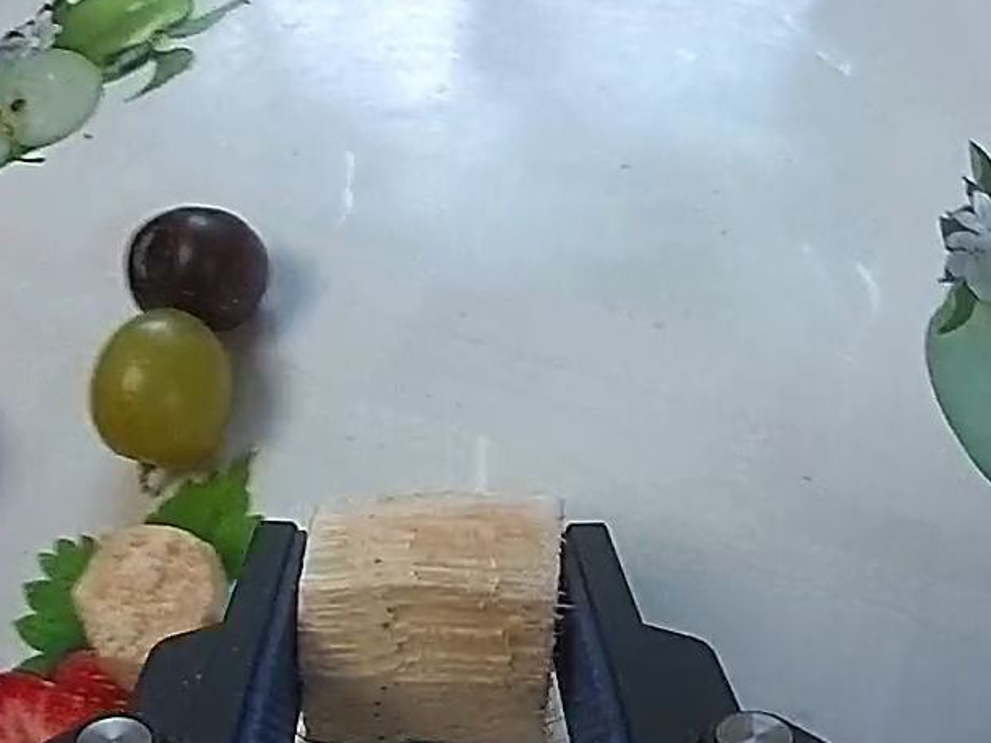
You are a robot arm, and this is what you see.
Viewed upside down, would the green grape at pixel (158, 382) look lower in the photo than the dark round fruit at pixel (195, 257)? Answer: No
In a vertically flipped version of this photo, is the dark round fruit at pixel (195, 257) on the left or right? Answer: Left
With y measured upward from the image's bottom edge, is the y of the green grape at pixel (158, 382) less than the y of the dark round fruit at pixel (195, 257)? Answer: Yes
